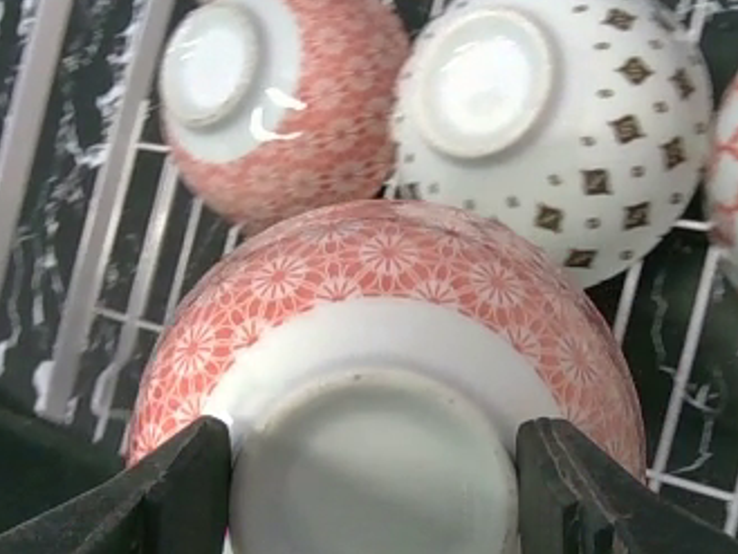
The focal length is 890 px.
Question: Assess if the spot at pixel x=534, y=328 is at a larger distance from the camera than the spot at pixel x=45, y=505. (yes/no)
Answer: no

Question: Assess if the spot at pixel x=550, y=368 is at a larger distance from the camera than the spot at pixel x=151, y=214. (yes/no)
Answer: no

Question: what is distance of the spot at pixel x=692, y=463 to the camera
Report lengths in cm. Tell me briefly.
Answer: Approximately 32.0 cm.

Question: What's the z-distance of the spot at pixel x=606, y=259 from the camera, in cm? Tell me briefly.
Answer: Maybe 29.2 cm.

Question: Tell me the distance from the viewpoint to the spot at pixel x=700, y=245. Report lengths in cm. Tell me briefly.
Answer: 33.1 cm, roughly.

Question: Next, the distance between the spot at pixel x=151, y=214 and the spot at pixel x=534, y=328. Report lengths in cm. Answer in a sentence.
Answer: They're about 37.7 cm apart.

